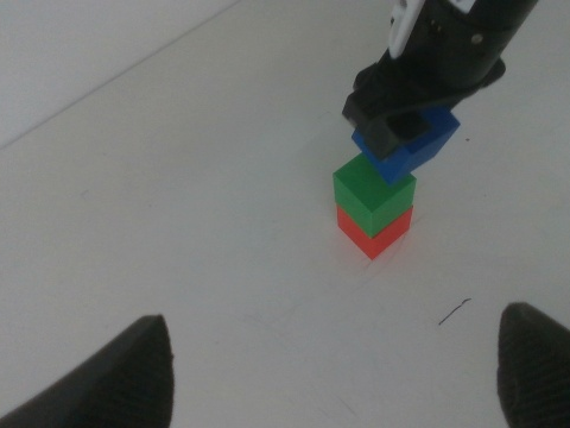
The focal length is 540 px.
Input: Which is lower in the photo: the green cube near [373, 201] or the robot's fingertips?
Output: the robot's fingertips
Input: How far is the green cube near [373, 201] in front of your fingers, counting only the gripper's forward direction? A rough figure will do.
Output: 296 mm
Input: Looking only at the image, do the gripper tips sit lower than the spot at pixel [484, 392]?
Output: no
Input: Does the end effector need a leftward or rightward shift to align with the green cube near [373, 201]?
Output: right
